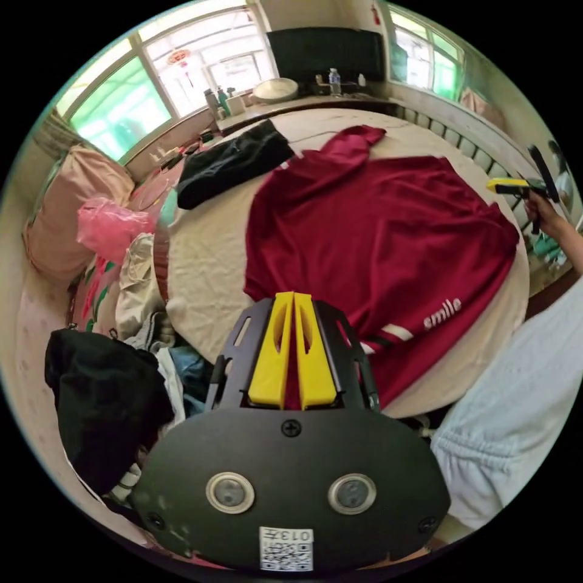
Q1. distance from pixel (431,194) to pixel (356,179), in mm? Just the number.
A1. 175

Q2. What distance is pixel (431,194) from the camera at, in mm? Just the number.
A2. 262

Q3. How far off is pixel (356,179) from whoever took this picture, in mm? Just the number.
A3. 302

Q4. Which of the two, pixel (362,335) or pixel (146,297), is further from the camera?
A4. pixel (146,297)

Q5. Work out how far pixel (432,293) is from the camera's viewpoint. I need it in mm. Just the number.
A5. 201

